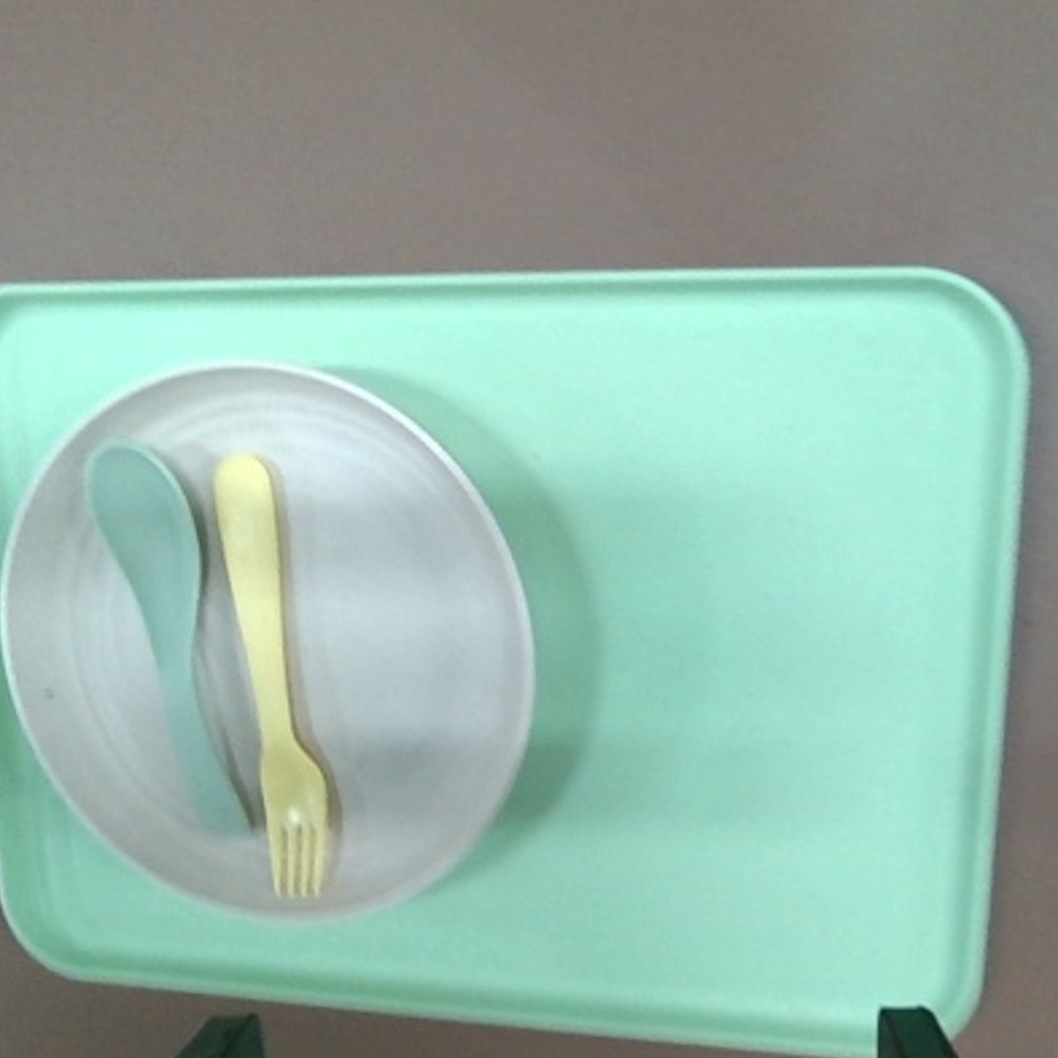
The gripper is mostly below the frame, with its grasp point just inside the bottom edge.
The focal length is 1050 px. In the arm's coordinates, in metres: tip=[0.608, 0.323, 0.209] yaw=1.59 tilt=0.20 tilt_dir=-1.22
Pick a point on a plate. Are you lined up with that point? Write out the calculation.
Plate: pixel (410, 639)
Spot straight below the gripper: (716, 719)
Gap right in the picture ≈ -0.108 m
Gap up in the picture ≈ 0.027 m
Picture right, in the arm's axes = (cos(yaw), sin(yaw)) = (cos(1.59), sin(1.59)) = (-0.019, 1.000)
Picture up, in the arm's axes = (-sin(yaw), cos(yaw)) = (-1.000, -0.019)
Move = gap right × picture right + gap up × picture up = -0.108 × (-0.019, 1.000) + 0.027 × (-1.000, -0.019) = (-0.025, -0.109) m
Goal = tip + move = (0.608, 0.323) + (-0.025, -0.109) = (0.583, 0.214) m
Distance to move = √((-0.025)² + (-0.109)²) = 0.112 m
Lined up (within 0.02 m)? 0.112 ≥ 0.02, so no
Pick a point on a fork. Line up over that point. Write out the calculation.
Fork: pixel (292, 779)
Spot straight below the gripper: (716, 719)
Gap right in the picture ≈ -0.155 m
Gap up in the picture ≈ -0.025 m
Picture right, in the arm's axes = (cos(yaw), sin(yaw)) = (cos(1.59), sin(1.59)) = (-0.019, 1.000)
Picture up, in the arm's axes = (-sin(yaw), cos(yaw)) = (-1.000, -0.019)
Move = gap right × picture right + gap up × picture up = -0.155 × (-0.019, 1.000) + (-0.025) × (-1.000, -0.019) = (0.028, -0.155) m
Goal = tip + move = (0.608, 0.323) + (0.028, -0.155) = (0.636, 0.168) m
Distance to move = √(0.028² + (-0.155)²) = 0.158 m
Lined up before moving (within 0.02 m)? 0.158 ≥ 0.02, so no
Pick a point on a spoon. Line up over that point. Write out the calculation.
Spoon: pixel (141, 510)
Spot straight below the gripper: (716, 719)
Gap right in the picture ≈ -0.198 m
Gap up in the picture ≈ 0.074 m
Picture right, in the arm's axes = (cos(yaw), sin(yaw)) = (cos(1.59), sin(1.59)) = (-0.019, 1.000)
Picture up, in the arm's axes = (-sin(yaw), cos(yaw)) = (-1.000, -0.019)
Move = gap right × picture right + gap up × picture up = -0.198 × (-0.019, 1.000) + 0.074 × (-1.000, -0.019) = (-0.070, -0.199) m
Goal = tip + move = (0.608, 0.323) + (-0.070, -0.199) = (0.538, 0.124) m
Distance to move = √((-0.070)² + (-0.199)²) = 0.211 m
Lined up before moving (within 0.02 m)? 0.211 ≥ 0.02, so no
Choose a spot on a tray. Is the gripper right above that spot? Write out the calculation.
Tray: pixel (747, 472)
Spot straight below the gripper: (716, 719)
Gap right in the picture ≈ 0.010 m
Gap up in the picture ≈ 0.084 m
Picture right, in the arm's axes = (cos(yaw), sin(yaw)) = (cos(1.59), sin(1.59)) = (-0.019, 1.000)
Picture up, in the arm's axes = (-sin(yaw), cos(yaw)) = (-1.000, -0.019)
Move = gap right × picture right + gap up × picture up = 0.010 × (-0.019, 1.000) + 0.084 × (-1.000, -0.019) = (-0.084, 0.008) m
Goal = tip + move = (0.608, 0.323) + (-0.084, 0.008) = (0.524, 0.331) m
Distance to move = √((-0.084)² + 0.008²) = 0.084 m
Lined up (within 0.02 m)? 0.084 ≥ 0.02, so no
